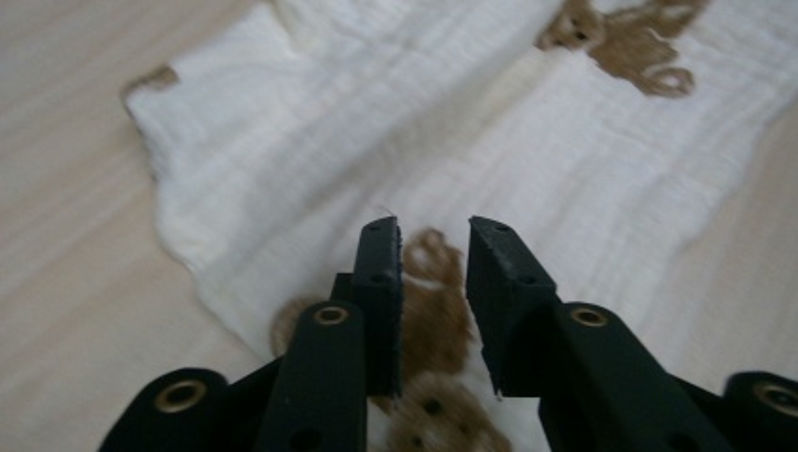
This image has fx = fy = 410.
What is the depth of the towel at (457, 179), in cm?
16.1
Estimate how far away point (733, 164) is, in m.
0.164
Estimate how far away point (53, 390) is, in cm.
12.4
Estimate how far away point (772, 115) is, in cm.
17.5
